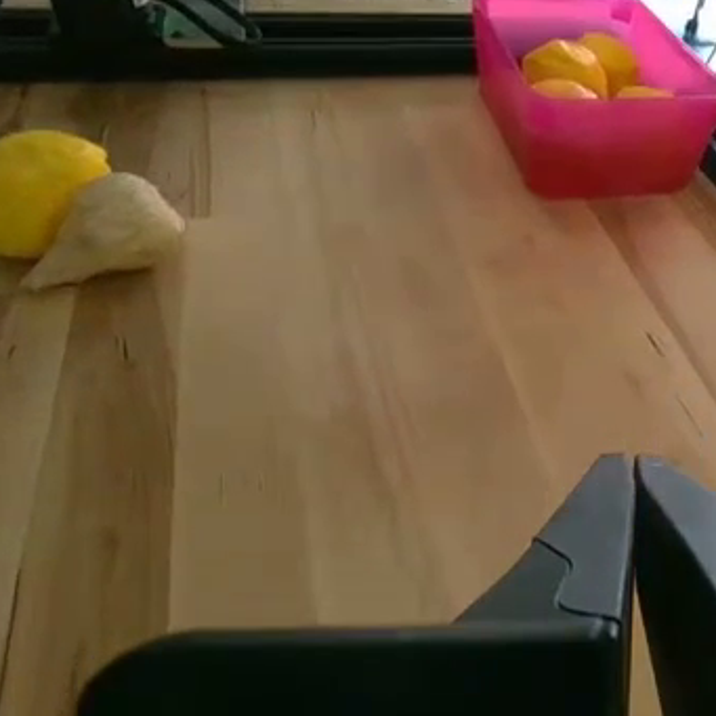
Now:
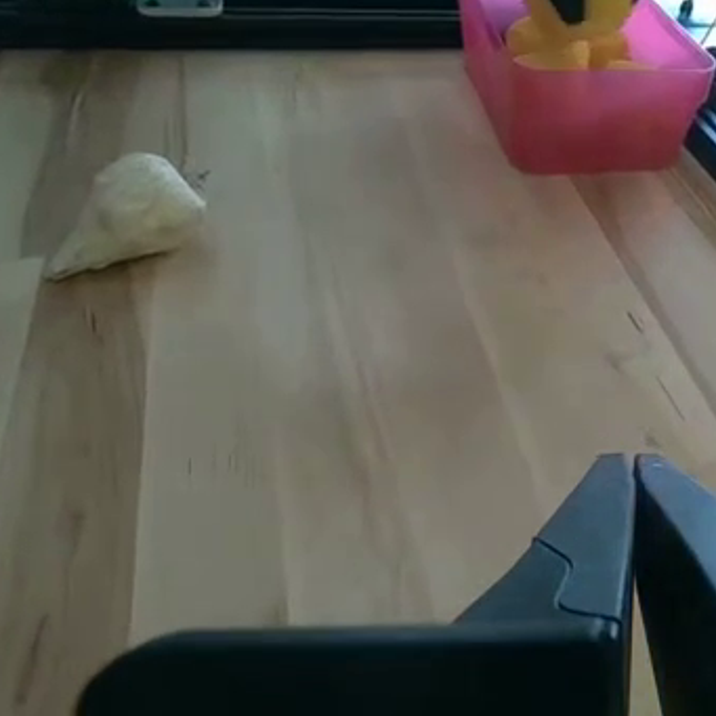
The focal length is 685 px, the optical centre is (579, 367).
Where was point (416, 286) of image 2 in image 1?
[438, 310]
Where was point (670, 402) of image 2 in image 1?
[691, 422]
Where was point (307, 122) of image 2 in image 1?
[327, 149]
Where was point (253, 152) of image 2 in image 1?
[275, 179]
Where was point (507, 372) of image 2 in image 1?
[528, 394]
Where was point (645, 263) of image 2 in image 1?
[662, 284]
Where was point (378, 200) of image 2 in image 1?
[399, 225]
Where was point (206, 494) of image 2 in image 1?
[237, 518]
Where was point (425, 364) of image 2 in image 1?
[448, 387]
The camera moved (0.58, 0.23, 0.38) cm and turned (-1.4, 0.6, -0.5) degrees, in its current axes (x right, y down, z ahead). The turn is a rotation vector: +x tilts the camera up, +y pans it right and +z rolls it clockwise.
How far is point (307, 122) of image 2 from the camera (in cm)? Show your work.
In image 1: (327, 149)
Lens distortion: small
Corrected for the turn = (327, 149) rotated by (1.4, -0.6, 0.5) degrees = (319, 127)
Shift in x = 319 - 307 = 12 px
Pixels from centre = 319 - 579 = -260 px
Depth = (focal length · move right - pixels from centre · move ahead) / shift = (685 · 0.58 - (-260) · 0.38) / 12 = (397.3 - (-98.8)) / 12 = 496.1 / 12 = 41.3 cm
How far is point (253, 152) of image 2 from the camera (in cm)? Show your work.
In image 1: (275, 179)
Lens distortion: small
Corrected for the turn = (275, 179) rotated by (1.4, -0.6, 0.5) degrees = (266, 157)
Shift in x = 266 - 253 = 13 px
Pixels from centre = 266 - 579 = -313 px
Depth = (focal length · move right - pixels from centre · move ahead) / shift = (685 · 0.58 - (-313) · 0.38) / 13 = (397.3 - (-118.94)) / 13 = 516.24 / 13 = 39.7 cm
